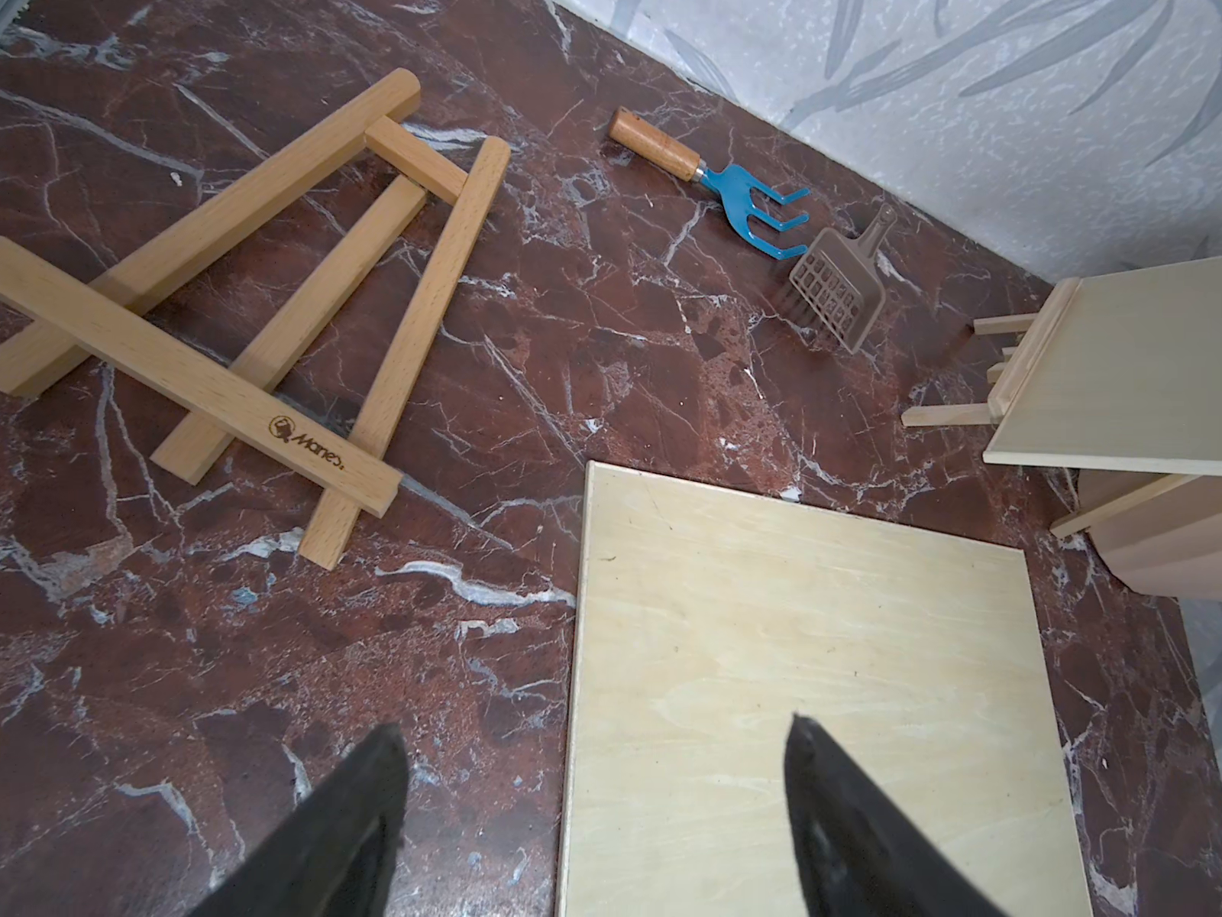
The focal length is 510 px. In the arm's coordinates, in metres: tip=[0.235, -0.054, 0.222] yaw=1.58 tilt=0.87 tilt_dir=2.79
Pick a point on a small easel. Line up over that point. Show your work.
Small easel: pixel (85, 316)
Going straight down, the gripper lands at: (443, 680)
Gap right in the image ≈ -0.170 m
Gap up in the image ≈ 0.144 m
Image right, in the arm's axes = (cos(yaw), sin(yaw)) = (cos(1.58), sin(1.58)) = (-0.009, 1.000)
Image up, in the arm's axes = (-sin(yaw), cos(yaw)) = (-1.000, -0.009)
Move = gap right × image right + gap up × image up = -0.170 × (-0.009, 1.000) + 0.144 × (-1.000, -0.009) = (-0.142, -0.171) m
New position = tip + move = (0.235, -0.054) + (-0.142, -0.171) = (0.093, -0.225) m
Distance to move = √((-0.142)² + (-0.171)²) = 0.222 m
Lined up before the move (within 0.02 m)? 0.222 ≥ 0.02, so no
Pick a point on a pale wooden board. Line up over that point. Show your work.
Pale wooden board: pixel (761, 609)
Going straight down, the gripper lands at: (443, 680)
Gap right in the image ≈ 0.213 m
Gap up in the image ≈ 0.038 m
Image right, in the arm's axes = (cos(yaw), sin(yaw)) = (cos(1.58), sin(1.58)) = (-0.009, 1.000)
Image up, in the arm's axes = (-sin(yaw), cos(yaw)) = (-1.000, -0.009)
Move = gap right × image right + gap up × image up = 0.213 × (-0.009, 1.000) + 0.038 × (-1.000, -0.009) = (-0.040, 0.213) m
New position = tip + move = (0.235, -0.054) + (-0.040, 0.213) = (0.195, 0.159) m
Distance to move = √((-0.040)² + 0.213²) = 0.217 m
Lined up before the move (within 0.02 m)? 0.217 ≥ 0.02, so no
